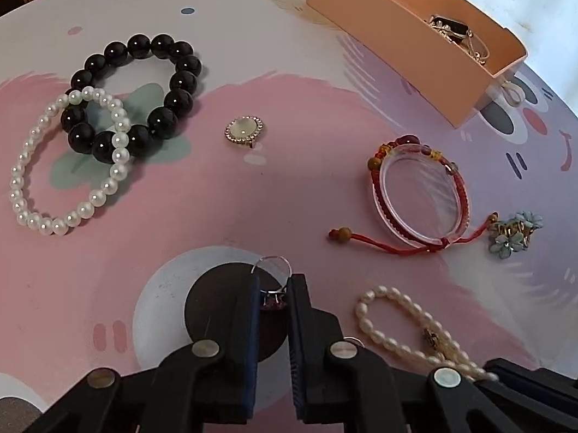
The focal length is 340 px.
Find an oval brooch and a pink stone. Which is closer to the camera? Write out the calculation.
Oval brooch: at (244, 130), depth ≈ 16.9 cm
Pink stone: at (273, 295), depth ≈ 12.6 cm
Comparison: 12.6 < 16.9
Answer: pink stone
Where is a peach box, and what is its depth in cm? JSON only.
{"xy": [399, 32], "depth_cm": 19.9}
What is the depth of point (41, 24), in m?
0.207
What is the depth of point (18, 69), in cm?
17.7
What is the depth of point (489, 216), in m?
0.163
